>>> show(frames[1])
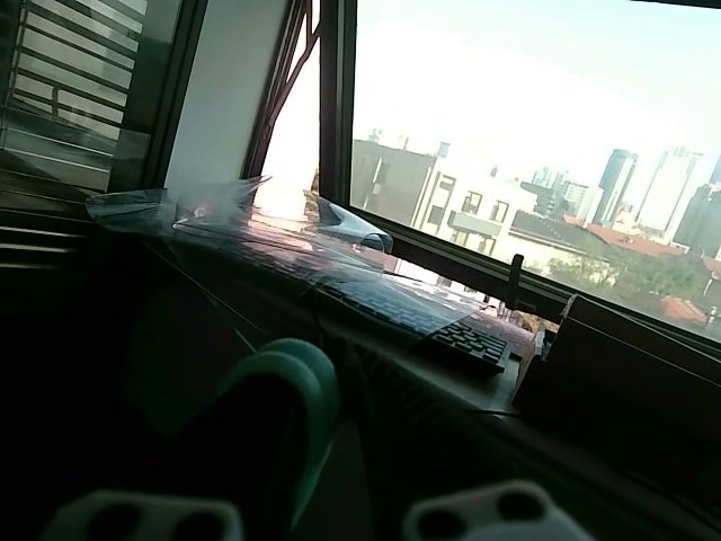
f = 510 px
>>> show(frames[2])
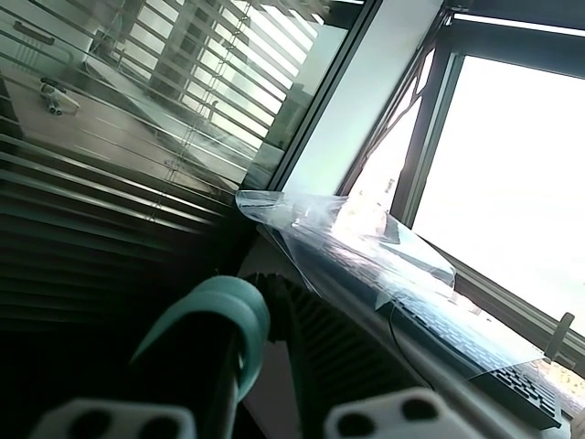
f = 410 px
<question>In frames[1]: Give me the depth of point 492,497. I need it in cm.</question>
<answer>8.2</answer>
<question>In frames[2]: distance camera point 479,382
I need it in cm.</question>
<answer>50.8</answer>
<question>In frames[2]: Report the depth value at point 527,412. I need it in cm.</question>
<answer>47.3</answer>
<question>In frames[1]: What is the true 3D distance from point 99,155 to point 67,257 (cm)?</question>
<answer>15.0</answer>
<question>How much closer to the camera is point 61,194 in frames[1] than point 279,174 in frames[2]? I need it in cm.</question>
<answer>19.3</answer>
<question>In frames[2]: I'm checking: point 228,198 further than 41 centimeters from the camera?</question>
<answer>Yes</answer>
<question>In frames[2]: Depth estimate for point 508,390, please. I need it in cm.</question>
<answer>48.9</answer>
